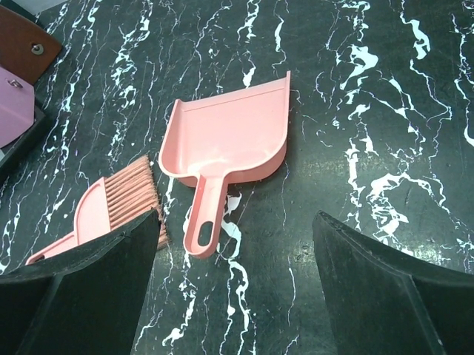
Question: Follow the gripper's pointing line: does it get within 2 inches of the pink dustpan at (x=224, y=140)?
Answer: Nope

Question: how far forward along the gripper's pointing direction is the pink dustpan at (x=224, y=140) relative to the finger tips
Answer in a sentence.
Answer: Looking down the gripper's axis, the fingertips are behind the pink dustpan at (x=224, y=140) by 6.3 inches.

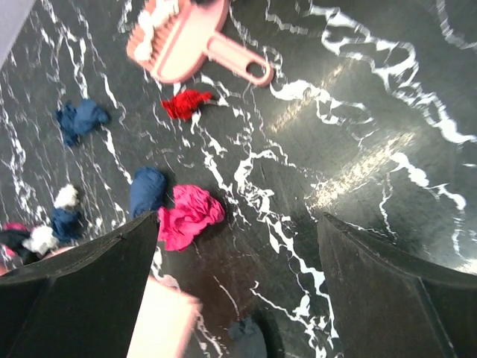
Question: how far forward along the gripper's pointing direction is the red scrap at (x=184, y=104) relative to the finger tips
Answer in a sentence.
Answer: Looking down the gripper's axis, the fingertips are behind the red scrap at (x=184, y=104) by 6.2 inches.

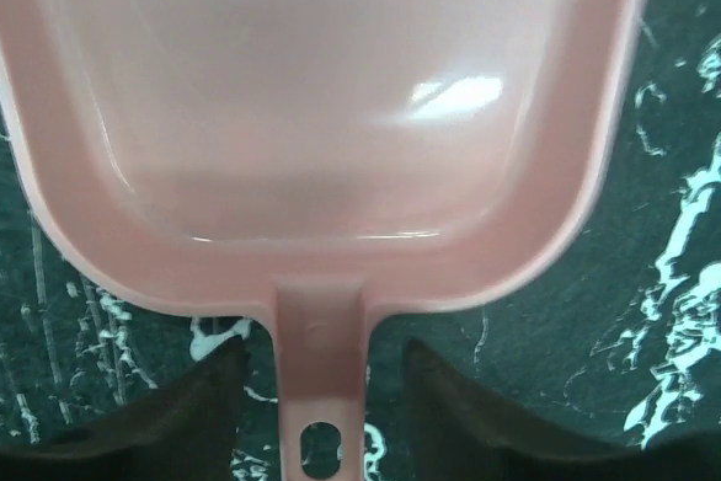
Question: how far forward along the gripper's pointing direction is the pink dustpan at (x=318, y=162) relative to the finger tips
Answer in a sentence.
Answer: Looking down the gripper's axis, the fingertips are behind the pink dustpan at (x=318, y=162) by 1.4 inches.

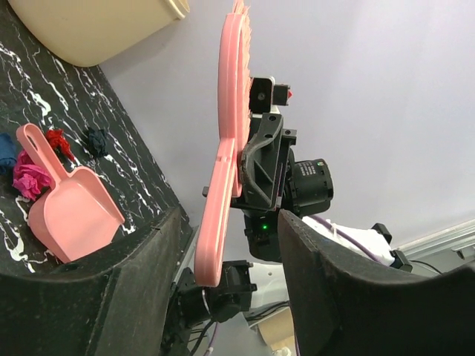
Question: how far forward along the gripper's pointing direction is the pink dustpan at (x=75, y=219) relative to the finger tips
Answer in a sentence.
Answer: Looking down the gripper's axis, the fingertips are behind the pink dustpan at (x=75, y=219) by 5.3 inches.

